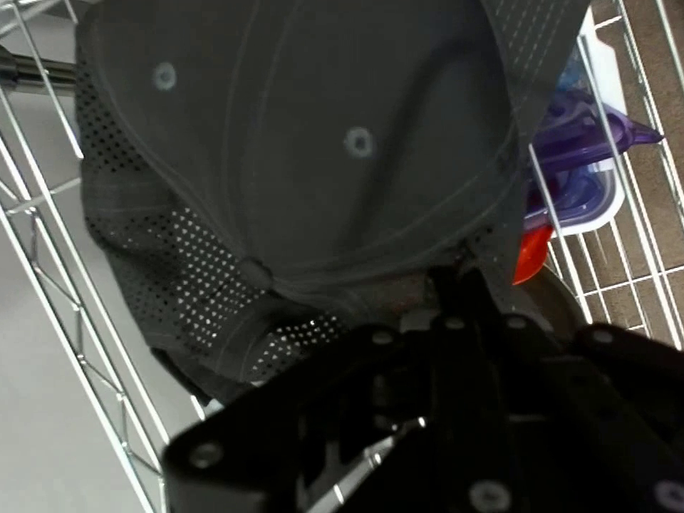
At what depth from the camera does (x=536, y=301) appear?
51.6 centimetres

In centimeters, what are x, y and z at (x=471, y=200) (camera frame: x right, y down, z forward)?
(3.9, -1.7, 15.6)

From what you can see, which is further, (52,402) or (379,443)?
(52,402)

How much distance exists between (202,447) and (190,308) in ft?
0.394

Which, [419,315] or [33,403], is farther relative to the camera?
[33,403]

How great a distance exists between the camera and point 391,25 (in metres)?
0.151

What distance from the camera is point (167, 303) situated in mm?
205

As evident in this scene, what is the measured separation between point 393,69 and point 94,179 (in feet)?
0.398

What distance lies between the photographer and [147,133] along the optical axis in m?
0.176

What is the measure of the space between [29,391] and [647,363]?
0.640 meters

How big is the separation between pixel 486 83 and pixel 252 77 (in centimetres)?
7.1

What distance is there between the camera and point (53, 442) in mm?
585

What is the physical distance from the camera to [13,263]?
631 millimetres

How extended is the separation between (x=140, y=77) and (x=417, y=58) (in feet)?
0.295

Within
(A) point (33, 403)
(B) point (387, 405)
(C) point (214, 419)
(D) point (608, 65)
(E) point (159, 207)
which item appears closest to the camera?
(C) point (214, 419)

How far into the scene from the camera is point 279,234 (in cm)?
16.9

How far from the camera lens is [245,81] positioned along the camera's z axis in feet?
0.539

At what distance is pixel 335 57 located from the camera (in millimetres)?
156

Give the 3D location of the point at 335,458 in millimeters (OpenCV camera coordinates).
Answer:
(-1, 43, 111)

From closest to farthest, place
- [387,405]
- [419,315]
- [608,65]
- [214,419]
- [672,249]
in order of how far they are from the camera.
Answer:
[214,419], [387,405], [419,315], [608,65], [672,249]

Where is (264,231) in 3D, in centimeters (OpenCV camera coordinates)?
(-2.5, -0.8, 17.1)

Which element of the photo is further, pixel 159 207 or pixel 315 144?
pixel 159 207

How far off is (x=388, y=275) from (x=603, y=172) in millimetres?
296
